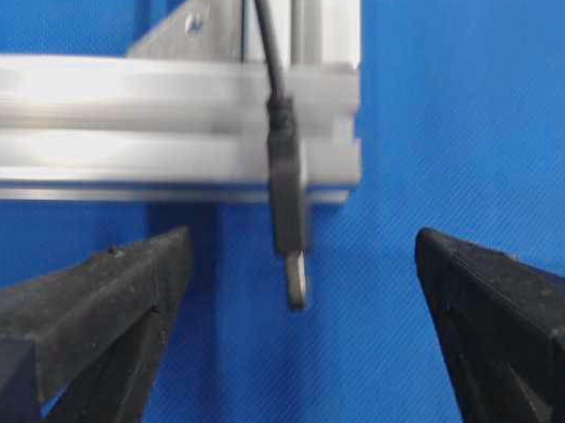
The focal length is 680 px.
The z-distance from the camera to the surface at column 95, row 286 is 10 cm.
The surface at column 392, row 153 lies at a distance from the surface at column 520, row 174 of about 4 cm.
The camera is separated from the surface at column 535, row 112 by 21 cm.
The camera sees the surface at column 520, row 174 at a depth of 20 cm.
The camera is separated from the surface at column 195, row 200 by 19 cm.
